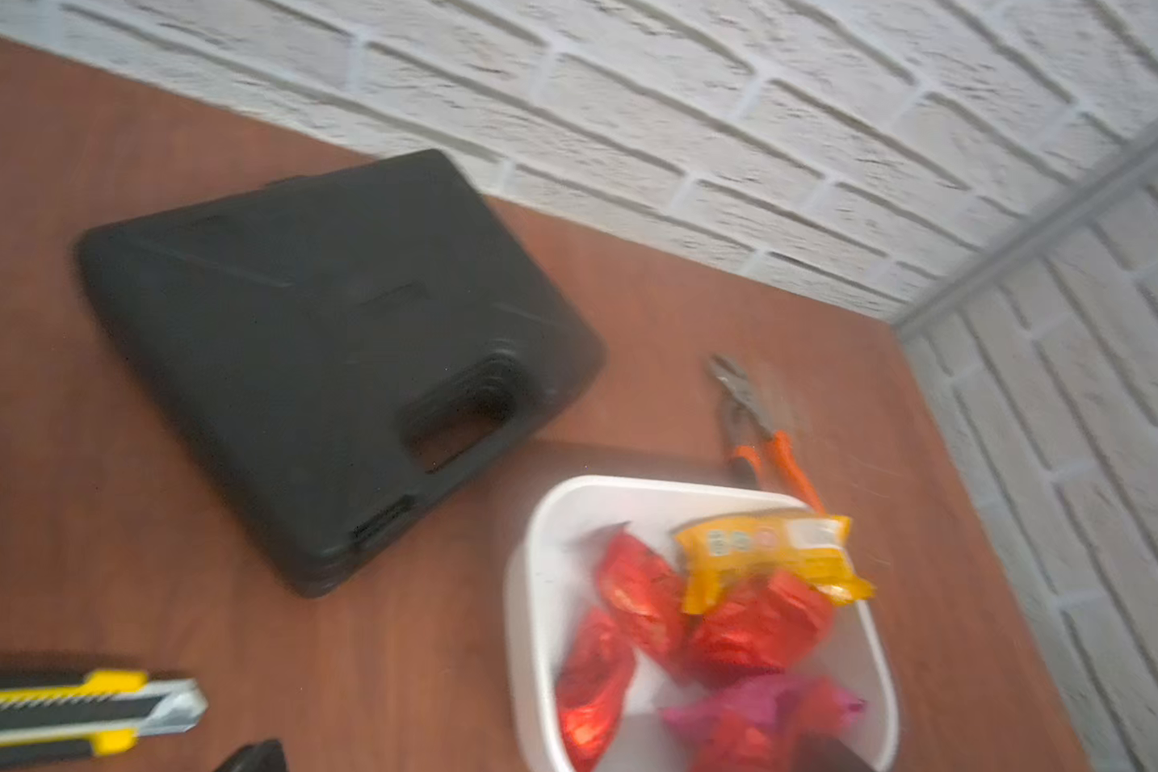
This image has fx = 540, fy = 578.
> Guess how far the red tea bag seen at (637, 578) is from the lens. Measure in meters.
0.344
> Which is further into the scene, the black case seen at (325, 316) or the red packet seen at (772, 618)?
red packet
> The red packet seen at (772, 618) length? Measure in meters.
0.085
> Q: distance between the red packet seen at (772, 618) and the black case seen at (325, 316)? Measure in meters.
0.305
